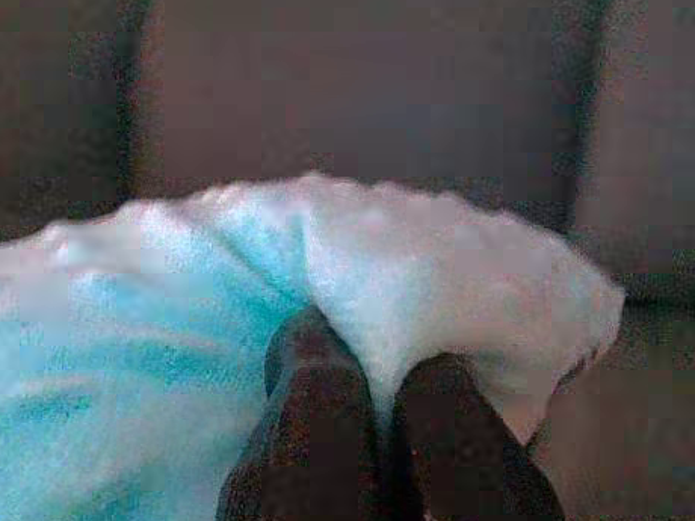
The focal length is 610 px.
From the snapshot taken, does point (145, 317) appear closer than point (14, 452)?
No

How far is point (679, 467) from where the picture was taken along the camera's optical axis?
48.6 centimetres

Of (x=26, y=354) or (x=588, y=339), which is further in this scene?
(x=588, y=339)

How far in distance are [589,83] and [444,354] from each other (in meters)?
0.519

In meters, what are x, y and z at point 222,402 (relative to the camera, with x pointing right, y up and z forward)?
(-0.019, -0.022, 0.093)

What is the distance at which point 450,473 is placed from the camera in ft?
0.202

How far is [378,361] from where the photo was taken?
0.252 feet

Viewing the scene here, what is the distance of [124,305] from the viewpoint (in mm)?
104

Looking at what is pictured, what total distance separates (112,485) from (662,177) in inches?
21.03

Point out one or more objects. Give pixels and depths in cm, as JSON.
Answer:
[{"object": "pillow", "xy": [129, 390], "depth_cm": 8.7}]

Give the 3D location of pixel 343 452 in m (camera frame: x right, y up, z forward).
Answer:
(0.000, -0.020, 0.061)

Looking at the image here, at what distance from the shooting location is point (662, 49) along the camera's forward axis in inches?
20.49

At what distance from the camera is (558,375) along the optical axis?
0.113 meters

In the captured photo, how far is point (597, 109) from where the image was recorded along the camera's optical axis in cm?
53.4

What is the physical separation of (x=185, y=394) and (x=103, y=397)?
12 millimetres

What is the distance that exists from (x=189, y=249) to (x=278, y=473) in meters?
0.065

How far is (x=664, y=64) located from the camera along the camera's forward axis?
1.699ft

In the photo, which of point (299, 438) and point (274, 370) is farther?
point (274, 370)
